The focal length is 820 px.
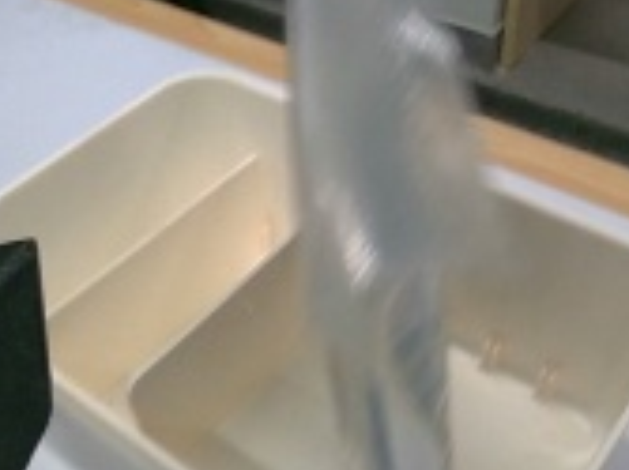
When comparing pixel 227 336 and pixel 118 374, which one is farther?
pixel 118 374

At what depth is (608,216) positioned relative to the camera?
42.2 cm

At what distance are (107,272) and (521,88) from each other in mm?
1359

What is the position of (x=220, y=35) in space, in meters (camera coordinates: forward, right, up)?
(0.596, -0.069, 0.146)

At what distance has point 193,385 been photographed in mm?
308

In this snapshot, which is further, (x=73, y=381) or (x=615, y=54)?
(x=615, y=54)

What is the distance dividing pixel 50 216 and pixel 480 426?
0.636 ft

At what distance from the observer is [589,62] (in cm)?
160.6

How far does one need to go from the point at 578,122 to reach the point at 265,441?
1.274 metres

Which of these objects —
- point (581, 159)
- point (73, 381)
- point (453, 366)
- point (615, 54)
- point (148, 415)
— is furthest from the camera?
point (615, 54)

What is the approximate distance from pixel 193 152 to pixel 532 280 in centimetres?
16.5

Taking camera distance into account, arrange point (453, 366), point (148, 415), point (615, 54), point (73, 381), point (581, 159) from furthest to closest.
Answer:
point (615, 54) > point (581, 159) > point (453, 366) > point (73, 381) > point (148, 415)

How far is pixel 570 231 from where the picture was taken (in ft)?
0.953

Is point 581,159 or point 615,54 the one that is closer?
point 581,159

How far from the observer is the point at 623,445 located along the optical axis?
32.4 centimetres

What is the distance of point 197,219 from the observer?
0.349m

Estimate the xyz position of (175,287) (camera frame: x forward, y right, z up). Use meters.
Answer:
(0.355, -0.061, -0.023)

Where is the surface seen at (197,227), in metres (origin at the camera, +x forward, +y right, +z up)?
(0.351, -0.050, 0.003)

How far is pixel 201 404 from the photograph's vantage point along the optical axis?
317 mm

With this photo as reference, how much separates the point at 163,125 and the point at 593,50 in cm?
144.9

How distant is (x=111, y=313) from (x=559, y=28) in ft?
5.134

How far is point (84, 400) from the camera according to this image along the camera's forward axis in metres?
0.290

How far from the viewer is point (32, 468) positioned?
32.8 cm
